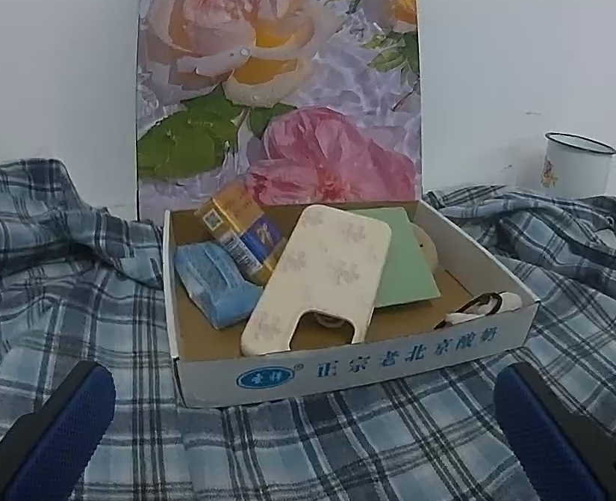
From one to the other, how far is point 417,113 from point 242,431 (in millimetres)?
370

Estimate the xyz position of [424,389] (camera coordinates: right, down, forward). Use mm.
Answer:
(72, 86, 269)

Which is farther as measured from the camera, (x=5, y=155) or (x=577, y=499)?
(x=5, y=155)

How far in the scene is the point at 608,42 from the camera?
590mm

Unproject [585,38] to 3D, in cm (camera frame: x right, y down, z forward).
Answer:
(44.6, -33.3, 57.9)

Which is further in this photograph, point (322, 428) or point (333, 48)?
point (333, 48)

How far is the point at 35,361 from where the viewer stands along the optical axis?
24.3 cm

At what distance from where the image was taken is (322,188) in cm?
46.4

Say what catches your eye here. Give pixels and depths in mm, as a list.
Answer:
- cream phone case (321, 281): 310 mm
- blue plaid shirt (276, 490): 199 mm
- shallow white cardboard box (351, 371): 256 mm

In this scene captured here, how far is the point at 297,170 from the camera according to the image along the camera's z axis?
45.6 cm

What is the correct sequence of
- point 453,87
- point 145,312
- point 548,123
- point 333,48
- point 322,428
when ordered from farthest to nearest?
point 548,123 → point 453,87 → point 333,48 → point 145,312 → point 322,428

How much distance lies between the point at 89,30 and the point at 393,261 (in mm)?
405

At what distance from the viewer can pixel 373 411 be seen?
25.2 centimetres

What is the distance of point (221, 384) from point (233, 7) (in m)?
0.364

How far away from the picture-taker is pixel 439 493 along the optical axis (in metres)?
0.199

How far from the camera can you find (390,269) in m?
0.343

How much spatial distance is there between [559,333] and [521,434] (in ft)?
0.880

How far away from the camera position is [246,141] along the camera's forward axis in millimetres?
442
